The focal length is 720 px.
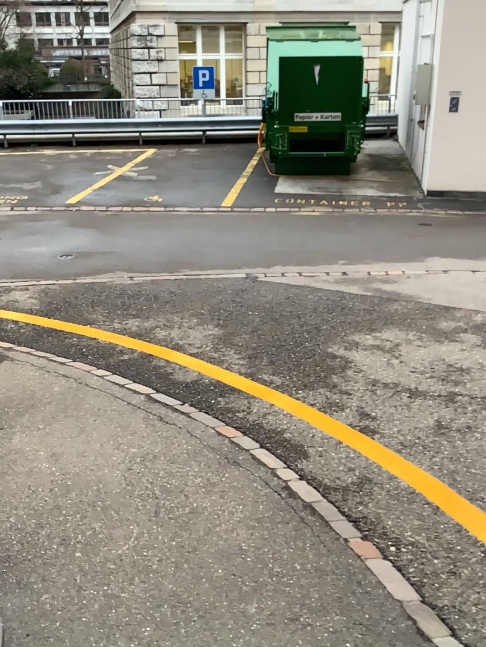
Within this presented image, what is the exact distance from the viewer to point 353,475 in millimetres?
3691

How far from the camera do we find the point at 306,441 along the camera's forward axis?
4.04 metres

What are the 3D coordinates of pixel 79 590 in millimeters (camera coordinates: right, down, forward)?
(-644, 1052, 2788)

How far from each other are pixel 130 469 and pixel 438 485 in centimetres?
156

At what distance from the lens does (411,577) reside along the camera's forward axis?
9.47ft

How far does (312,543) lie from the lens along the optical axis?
10.2 feet

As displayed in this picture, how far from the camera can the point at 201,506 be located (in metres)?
3.38

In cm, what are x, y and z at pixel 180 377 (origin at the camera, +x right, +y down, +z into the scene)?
(-42, 37, 488)

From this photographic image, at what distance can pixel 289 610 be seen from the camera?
8.83 ft

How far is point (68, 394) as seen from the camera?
4603mm

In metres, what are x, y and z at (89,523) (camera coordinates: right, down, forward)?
(-0.70, 0.91, 3.23)

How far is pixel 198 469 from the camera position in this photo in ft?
12.2

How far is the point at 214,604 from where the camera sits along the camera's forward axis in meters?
2.73
